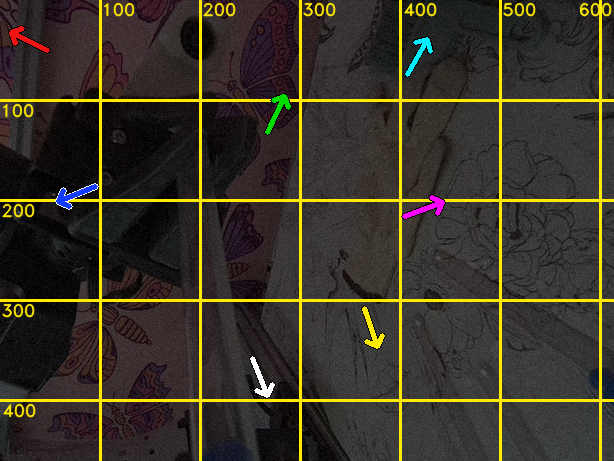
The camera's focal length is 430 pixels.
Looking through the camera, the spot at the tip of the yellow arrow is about 44 centimetres away.
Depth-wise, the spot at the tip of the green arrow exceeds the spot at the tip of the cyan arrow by 30 centimetres.
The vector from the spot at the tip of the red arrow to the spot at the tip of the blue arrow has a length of 50 centimetres.
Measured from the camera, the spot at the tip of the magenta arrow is 39 centimetres away.
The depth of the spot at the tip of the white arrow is 64 centimetres.
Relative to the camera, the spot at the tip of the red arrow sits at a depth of 53 centimetres.
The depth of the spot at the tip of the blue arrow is 19 centimetres.
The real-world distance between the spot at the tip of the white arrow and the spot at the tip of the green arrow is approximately 44 centimetres.
